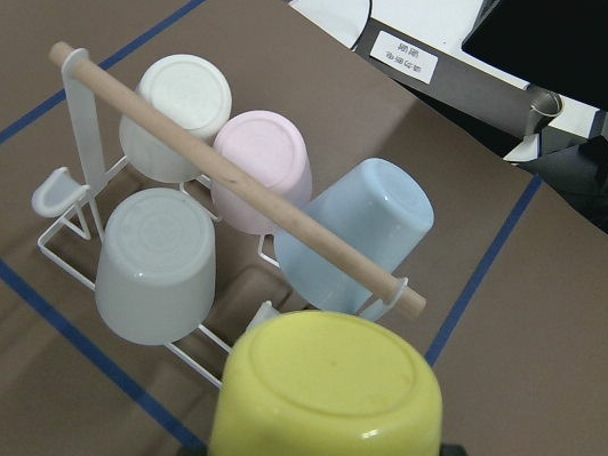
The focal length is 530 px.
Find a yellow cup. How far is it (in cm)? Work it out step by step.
Position in the image: (320, 382)
Edges: (223, 383), (437, 383)
Span in the image = 437 - 223 = 214 px
Physical span ≈ 4.9 cm
Distance from the camera = focal length · physical span / span in the image = 530 · 4.9 / 214 = 12.1 cm
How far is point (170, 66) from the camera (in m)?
0.32
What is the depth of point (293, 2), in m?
0.75
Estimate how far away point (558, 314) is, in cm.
48.4
